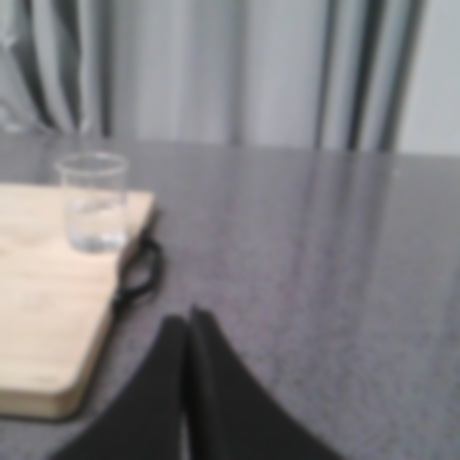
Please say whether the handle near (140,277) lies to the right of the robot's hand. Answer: no
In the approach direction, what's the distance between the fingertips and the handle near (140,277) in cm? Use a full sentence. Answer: To be level with the handle near (140,277), the gripper must still advance 20.8 centimetres.
